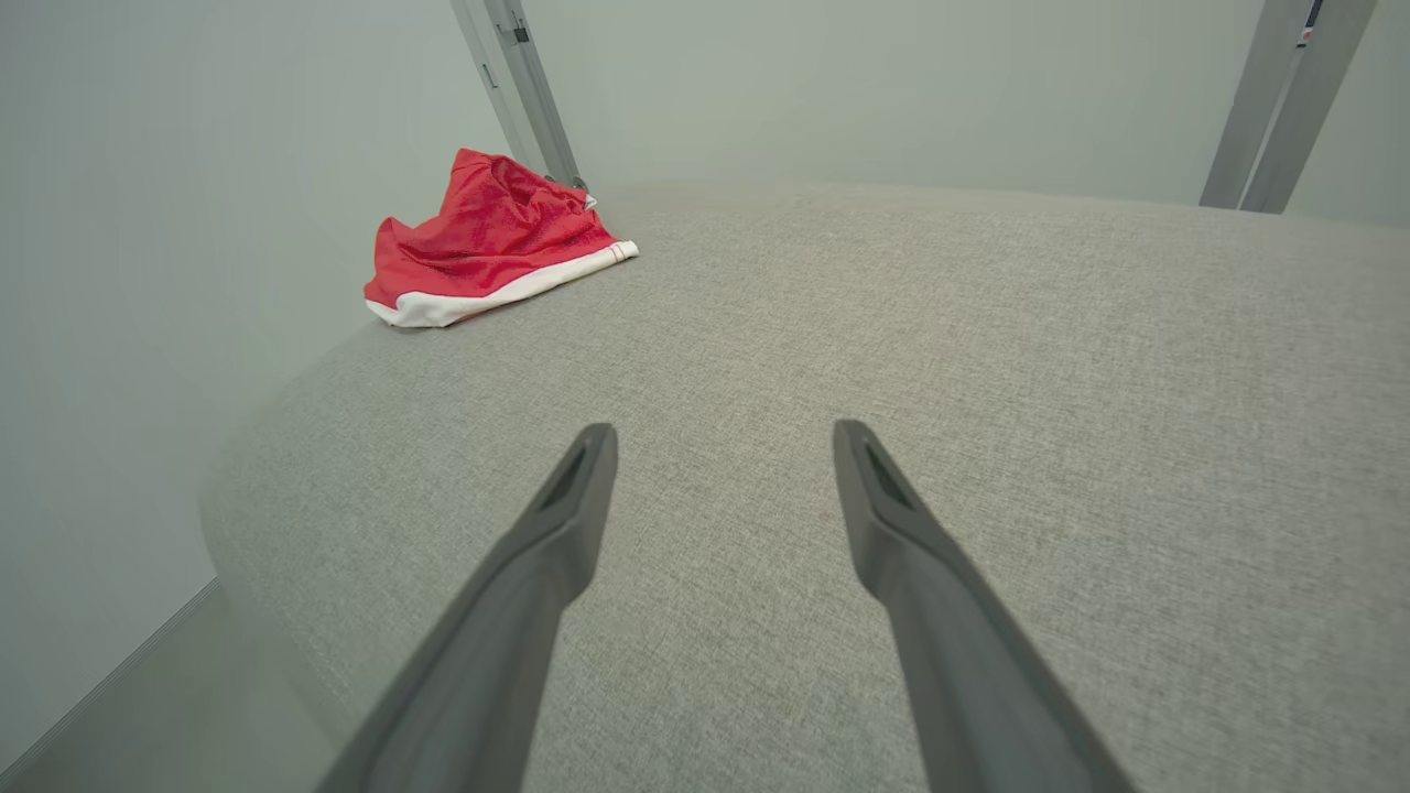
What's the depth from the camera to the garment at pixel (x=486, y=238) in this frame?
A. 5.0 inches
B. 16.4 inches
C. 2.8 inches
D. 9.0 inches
B. 16.4 inches
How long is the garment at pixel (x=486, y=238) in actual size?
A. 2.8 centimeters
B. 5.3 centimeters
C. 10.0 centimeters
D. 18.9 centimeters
D. 18.9 centimeters
